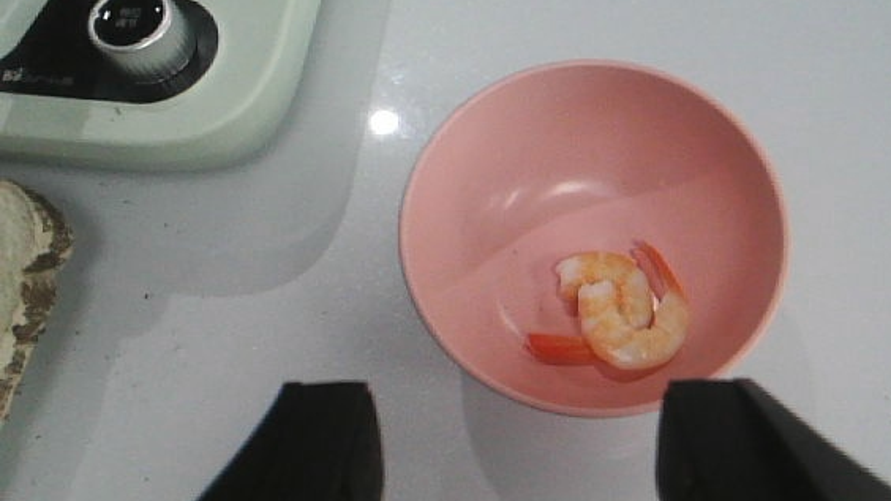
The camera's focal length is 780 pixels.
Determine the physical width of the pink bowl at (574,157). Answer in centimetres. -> 13.3cm
